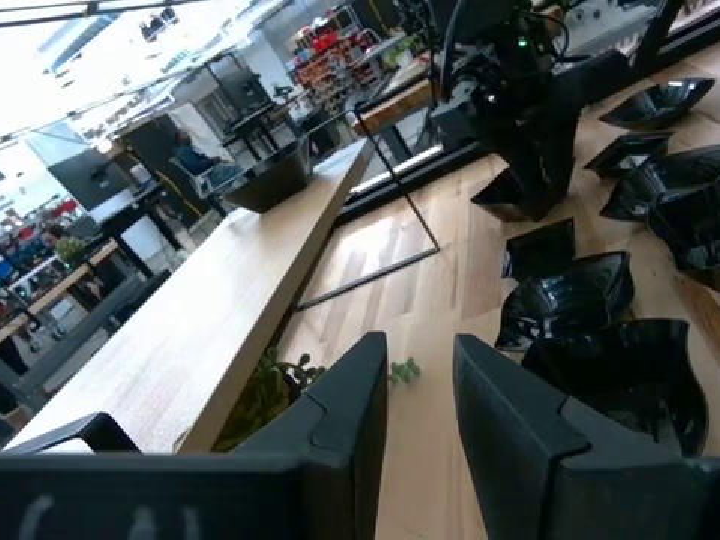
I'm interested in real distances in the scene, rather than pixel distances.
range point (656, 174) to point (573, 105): 3.6 inches.
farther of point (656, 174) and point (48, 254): Point (48, 254).
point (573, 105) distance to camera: 15.0 inches.
